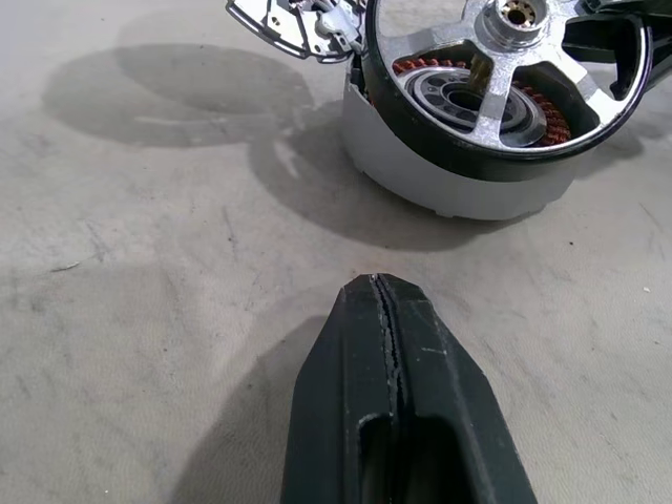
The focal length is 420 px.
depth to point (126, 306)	4.3 inches
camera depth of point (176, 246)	4.8 inches
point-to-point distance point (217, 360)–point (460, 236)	3.3 inches
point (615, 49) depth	5.2 inches
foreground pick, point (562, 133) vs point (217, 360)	point (217, 360)
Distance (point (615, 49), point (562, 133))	1.3 inches
